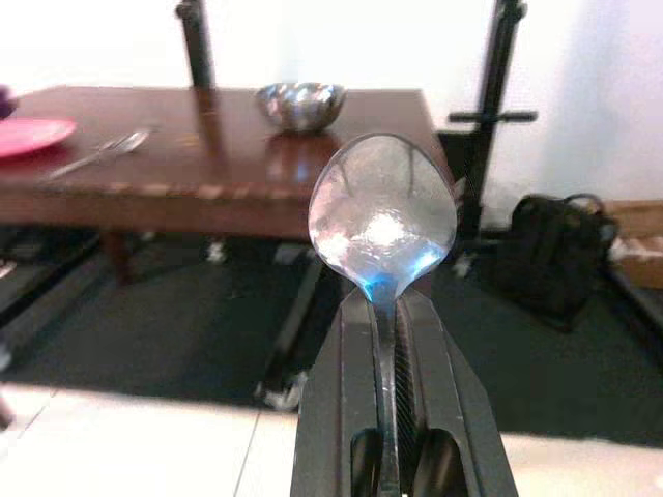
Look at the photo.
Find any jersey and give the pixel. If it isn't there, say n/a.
n/a
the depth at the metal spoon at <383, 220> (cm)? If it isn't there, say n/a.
Close to 11.7 centimeters.
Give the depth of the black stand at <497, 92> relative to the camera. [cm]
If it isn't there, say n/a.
Looks like 109.5 centimeters.
